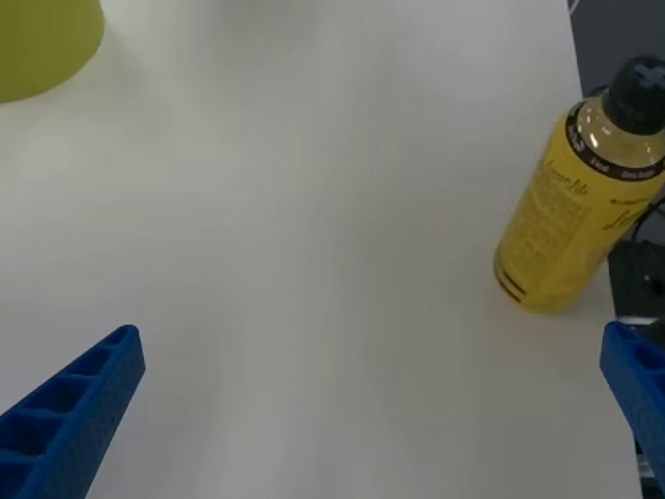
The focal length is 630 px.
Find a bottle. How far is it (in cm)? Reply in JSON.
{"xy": [595, 171], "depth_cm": 30.7}
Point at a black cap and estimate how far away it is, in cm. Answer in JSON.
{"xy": [641, 93], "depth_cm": 28.2}
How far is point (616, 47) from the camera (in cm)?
165.1
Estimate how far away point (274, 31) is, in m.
0.582
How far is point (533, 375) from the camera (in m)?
0.408
